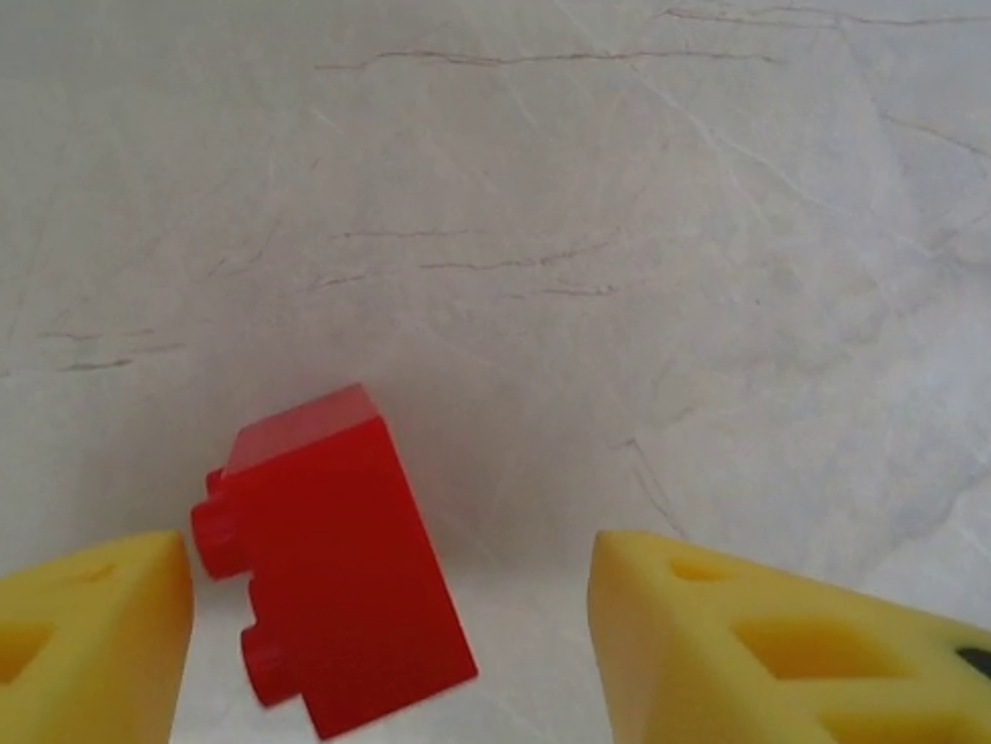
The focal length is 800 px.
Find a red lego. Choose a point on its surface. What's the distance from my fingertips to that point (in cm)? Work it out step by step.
Where the fingertips would meet: pixel (390, 573), depth ≈ 9.3 cm
Red lego: pixel (341, 584), depth ≈ 8.6 cm
Ahead = object depth - fingertip depth = 8.6 - 9.3 = -0.7 cm
Right of the fingertips ≈ -0.5 cm
Down from the fingertips ≈ -0.1 cm
Total distance = √(ahead² + right² + down²) = √((-0.7)² + (-0.5)² + (-0.1)²) = 0.9 cm
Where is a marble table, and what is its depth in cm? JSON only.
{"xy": [558, 90], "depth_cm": 12.3}
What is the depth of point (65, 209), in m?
0.114
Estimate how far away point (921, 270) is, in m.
0.129
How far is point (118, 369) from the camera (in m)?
0.114
